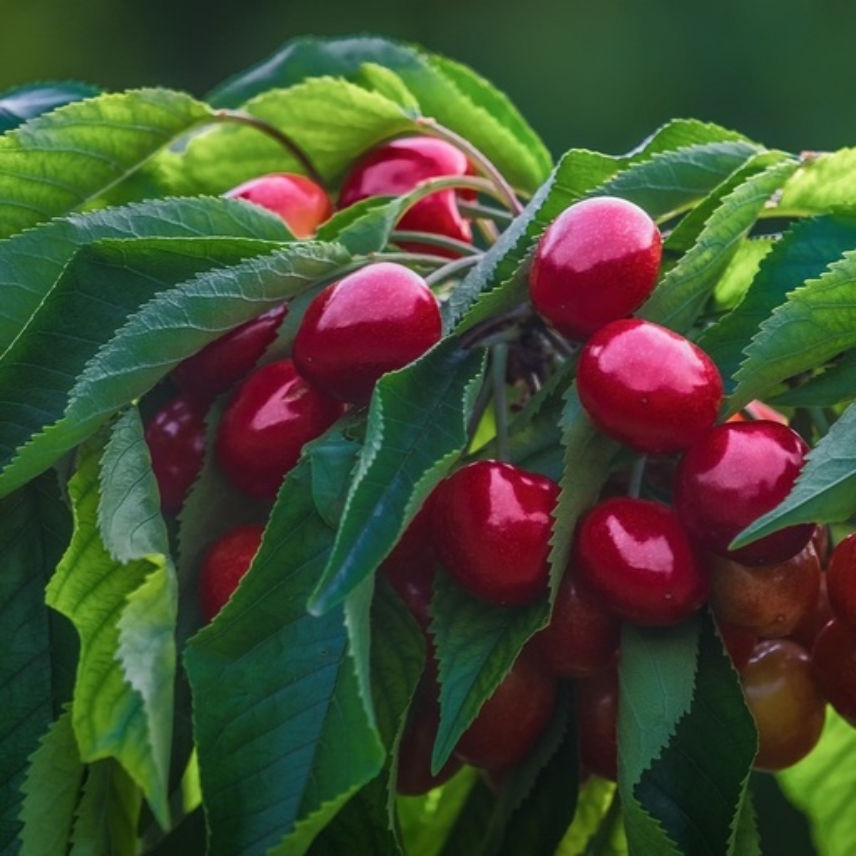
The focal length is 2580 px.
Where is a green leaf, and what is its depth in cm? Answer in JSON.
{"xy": [117, 646], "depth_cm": 37.6}
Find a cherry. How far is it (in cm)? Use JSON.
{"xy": [366, 330], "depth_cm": 40.9}
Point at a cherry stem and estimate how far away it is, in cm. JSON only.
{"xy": [275, 136], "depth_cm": 50.8}
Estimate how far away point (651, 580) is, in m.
0.400
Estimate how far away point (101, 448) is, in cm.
40.8
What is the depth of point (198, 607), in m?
0.423
